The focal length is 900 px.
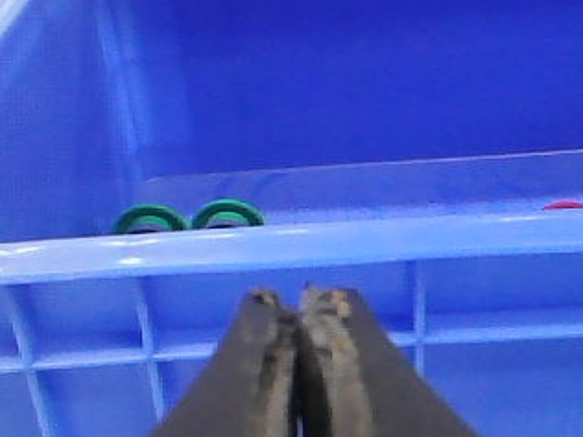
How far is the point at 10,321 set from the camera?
21.4cm

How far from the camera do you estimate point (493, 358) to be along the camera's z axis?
0.732 feet

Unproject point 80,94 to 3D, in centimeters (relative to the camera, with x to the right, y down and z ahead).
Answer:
(-10.1, -5.9, 43.1)

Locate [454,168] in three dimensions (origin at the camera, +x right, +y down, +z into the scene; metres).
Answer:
(0.096, -0.029, 0.533)

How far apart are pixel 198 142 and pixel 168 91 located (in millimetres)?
37

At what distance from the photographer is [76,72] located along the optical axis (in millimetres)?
426

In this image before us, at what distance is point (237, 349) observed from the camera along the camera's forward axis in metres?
0.10

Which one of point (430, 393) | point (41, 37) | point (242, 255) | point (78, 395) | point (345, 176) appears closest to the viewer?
point (430, 393)

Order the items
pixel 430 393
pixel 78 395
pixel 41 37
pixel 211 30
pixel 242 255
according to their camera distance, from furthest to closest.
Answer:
pixel 211 30 → pixel 41 37 → pixel 78 395 → pixel 242 255 → pixel 430 393

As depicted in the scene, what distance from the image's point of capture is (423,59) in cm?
50.6

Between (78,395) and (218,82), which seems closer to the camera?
(78,395)

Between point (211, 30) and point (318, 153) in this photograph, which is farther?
point (318, 153)

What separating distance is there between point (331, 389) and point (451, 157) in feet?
1.51

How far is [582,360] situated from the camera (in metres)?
0.22

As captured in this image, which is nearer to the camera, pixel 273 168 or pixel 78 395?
pixel 78 395

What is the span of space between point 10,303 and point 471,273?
0.10 m

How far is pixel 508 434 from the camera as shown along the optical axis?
23.8 centimetres

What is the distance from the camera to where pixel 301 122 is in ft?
1.73

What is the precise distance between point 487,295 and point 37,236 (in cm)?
20.4

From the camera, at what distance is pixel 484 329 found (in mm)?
216

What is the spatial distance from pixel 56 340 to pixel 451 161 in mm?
361

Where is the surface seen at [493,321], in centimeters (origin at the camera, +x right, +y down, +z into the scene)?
(4.8, 2.4, 21.6)

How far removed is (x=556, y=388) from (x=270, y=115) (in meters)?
0.32
